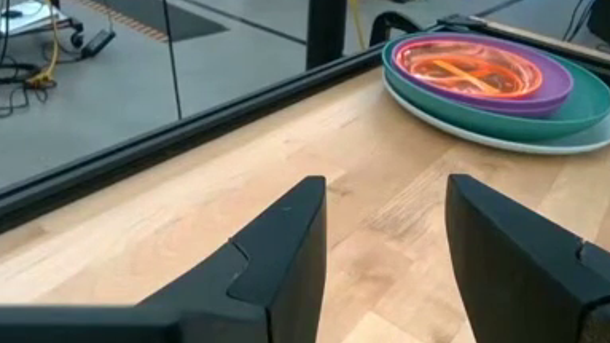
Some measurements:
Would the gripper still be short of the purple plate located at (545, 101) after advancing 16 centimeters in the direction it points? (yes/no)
yes
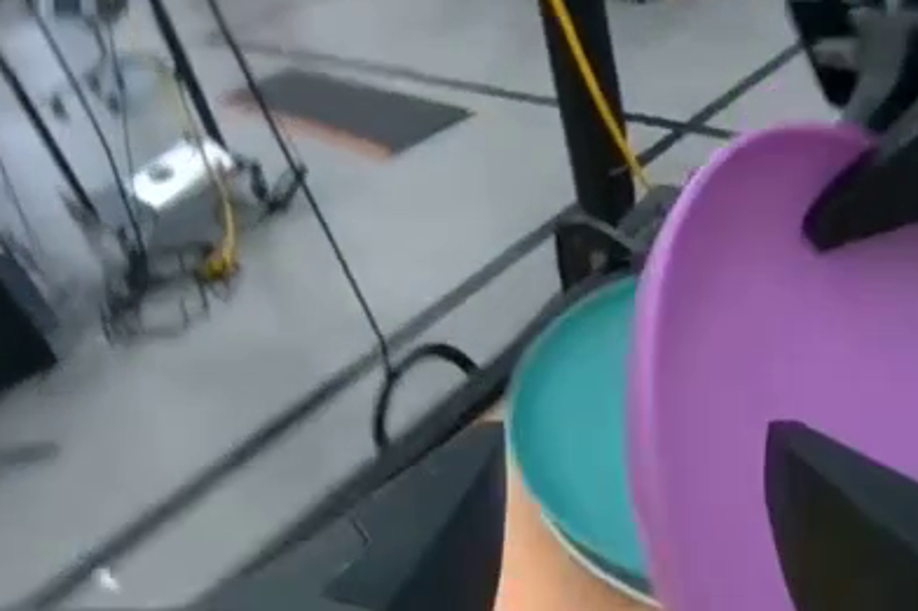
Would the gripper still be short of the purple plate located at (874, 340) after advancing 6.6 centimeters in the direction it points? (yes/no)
yes
